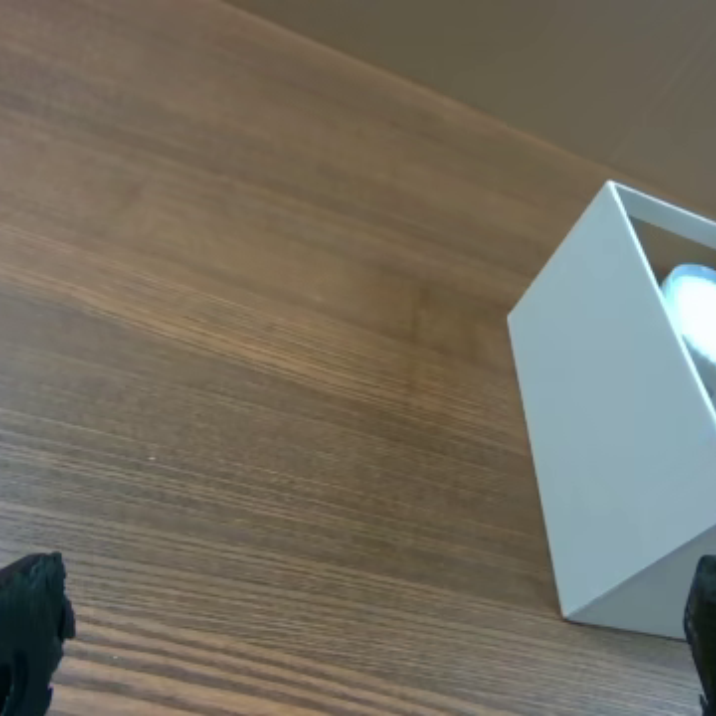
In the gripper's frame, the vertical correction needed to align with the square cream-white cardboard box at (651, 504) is 0.08 m down.
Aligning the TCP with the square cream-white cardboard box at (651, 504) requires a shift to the right.
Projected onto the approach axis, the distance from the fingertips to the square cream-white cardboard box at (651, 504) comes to 0.12 m.
